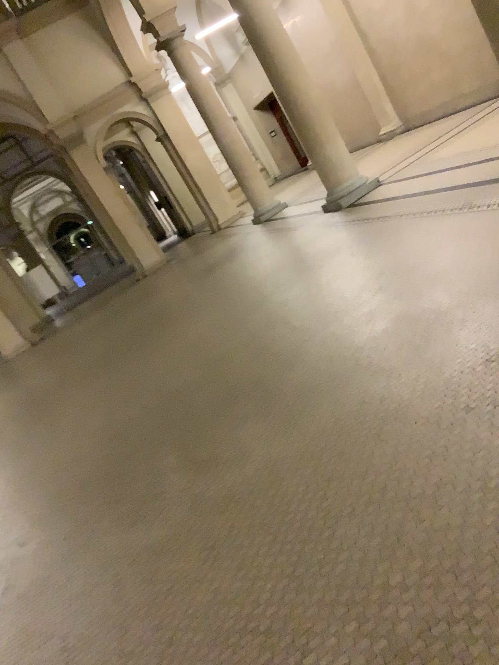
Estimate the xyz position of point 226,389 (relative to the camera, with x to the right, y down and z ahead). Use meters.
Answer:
(-0.16, 0.47, 4.09)

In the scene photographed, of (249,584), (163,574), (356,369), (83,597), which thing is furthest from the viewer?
(356,369)

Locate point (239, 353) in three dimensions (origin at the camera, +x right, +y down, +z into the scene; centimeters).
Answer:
(-7, 24, 469)

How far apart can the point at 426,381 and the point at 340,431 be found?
48 cm

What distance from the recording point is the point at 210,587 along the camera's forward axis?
2.17 meters

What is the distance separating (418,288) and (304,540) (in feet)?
7.31

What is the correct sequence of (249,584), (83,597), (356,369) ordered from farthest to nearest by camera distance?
1. (356,369)
2. (83,597)
3. (249,584)

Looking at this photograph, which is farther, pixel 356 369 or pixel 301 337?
pixel 301 337

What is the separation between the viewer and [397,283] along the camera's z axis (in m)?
4.15

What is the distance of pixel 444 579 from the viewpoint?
5.42 ft

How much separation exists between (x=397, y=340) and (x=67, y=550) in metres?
2.23

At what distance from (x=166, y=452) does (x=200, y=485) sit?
0.74m

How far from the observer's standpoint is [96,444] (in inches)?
183

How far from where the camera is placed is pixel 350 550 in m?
1.96

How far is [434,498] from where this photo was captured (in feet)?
6.43

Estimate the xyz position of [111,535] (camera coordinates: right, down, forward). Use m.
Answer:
(-0.74, 1.14, 3.00)

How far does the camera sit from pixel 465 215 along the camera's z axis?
4.73 metres

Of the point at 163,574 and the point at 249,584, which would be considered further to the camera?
the point at 163,574

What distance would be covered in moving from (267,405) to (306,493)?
3.54ft

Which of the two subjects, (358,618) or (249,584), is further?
(249,584)

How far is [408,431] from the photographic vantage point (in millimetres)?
2406

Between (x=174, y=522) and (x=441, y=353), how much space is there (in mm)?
1602

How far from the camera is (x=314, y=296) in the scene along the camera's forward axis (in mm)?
4902
